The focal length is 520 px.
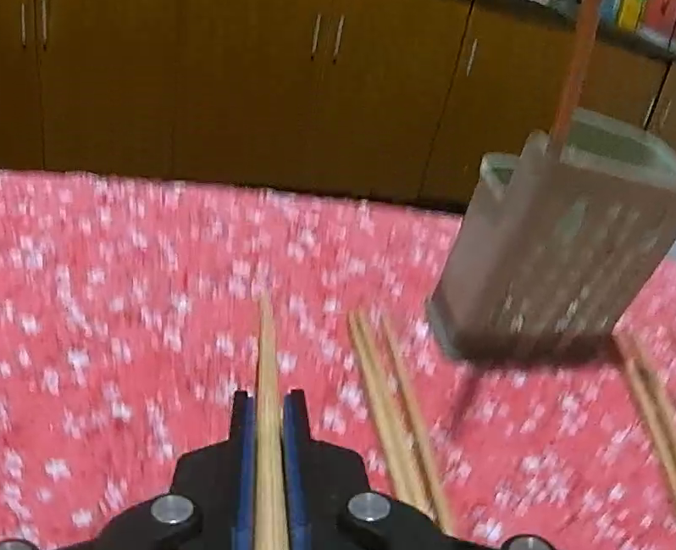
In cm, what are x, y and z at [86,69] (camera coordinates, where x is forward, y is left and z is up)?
(115.6, 63.3, 53.9)

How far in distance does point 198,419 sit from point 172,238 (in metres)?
0.141

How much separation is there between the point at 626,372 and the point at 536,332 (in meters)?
0.098

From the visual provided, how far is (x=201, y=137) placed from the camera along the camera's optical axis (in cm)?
135.6

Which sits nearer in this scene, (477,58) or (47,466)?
(47,466)

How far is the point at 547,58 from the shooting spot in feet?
4.449

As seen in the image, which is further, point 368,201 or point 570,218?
point 368,201

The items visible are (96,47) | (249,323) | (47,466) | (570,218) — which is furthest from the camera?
(96,47)

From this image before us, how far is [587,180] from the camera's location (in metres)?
0.224

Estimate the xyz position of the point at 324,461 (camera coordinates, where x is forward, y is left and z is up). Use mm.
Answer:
(93, 2, -35)

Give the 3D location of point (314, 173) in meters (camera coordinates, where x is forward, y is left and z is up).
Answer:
(1.501, 0.065, 0.296)

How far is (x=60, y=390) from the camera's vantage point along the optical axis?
223mm

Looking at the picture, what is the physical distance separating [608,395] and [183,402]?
267 millimetres

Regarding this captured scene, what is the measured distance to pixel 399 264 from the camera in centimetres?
36.3

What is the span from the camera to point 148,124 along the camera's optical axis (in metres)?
1.299

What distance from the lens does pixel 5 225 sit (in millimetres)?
301

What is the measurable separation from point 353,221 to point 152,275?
15.8 cm

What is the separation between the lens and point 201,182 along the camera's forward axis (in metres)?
1.452

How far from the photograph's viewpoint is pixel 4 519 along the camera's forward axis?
0.543 feet

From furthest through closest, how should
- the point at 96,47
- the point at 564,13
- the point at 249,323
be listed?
the point at 564,13, the point at 96,47, the point at 249,323

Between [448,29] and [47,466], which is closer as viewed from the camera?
[47,466]

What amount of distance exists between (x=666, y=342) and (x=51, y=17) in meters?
1.377

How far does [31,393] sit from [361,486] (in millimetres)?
200
